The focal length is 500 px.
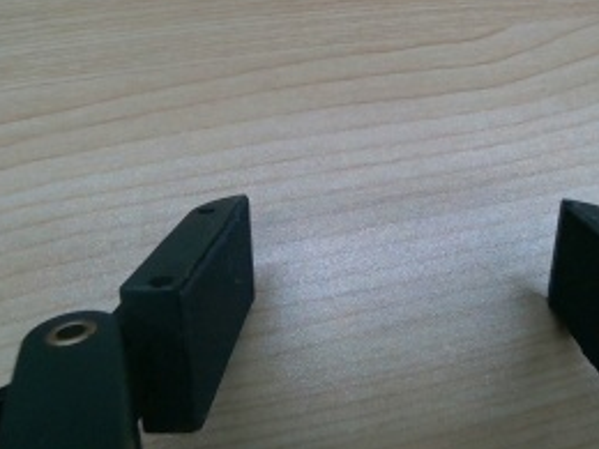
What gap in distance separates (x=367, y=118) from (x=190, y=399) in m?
0.088

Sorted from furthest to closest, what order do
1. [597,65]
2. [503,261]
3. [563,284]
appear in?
[597,65], [503,261], [563,284]

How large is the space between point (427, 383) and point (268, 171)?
63 millimetres

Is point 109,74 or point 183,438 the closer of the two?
point 183,438

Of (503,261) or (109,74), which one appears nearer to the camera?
(503,261)

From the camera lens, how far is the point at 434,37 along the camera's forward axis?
0.144 m

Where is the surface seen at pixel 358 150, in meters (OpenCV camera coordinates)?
(0.015, -0.019, 0.128)

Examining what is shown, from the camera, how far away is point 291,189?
0.125 meters

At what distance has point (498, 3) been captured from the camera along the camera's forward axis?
0.148m

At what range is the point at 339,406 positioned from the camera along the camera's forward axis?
101 mm

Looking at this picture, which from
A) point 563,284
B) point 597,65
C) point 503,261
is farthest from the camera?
point 597,65

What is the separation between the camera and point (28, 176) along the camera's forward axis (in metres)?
0.133

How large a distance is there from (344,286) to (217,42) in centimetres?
8.5

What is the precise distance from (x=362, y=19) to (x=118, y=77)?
73 millimetres

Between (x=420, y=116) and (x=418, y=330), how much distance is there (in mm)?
58

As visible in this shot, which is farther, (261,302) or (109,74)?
(109,74)

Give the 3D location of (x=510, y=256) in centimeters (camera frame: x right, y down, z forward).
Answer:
(4.9, 0.8, 11.2)

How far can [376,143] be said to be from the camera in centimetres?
12.9

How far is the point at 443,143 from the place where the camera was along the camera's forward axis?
0.417 ft

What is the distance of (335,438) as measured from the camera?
9.9 cm

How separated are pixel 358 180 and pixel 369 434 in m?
0.058

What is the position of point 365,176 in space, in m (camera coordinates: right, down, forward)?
(0.017, -0.012, 0.125)

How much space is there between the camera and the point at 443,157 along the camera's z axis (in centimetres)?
12.5
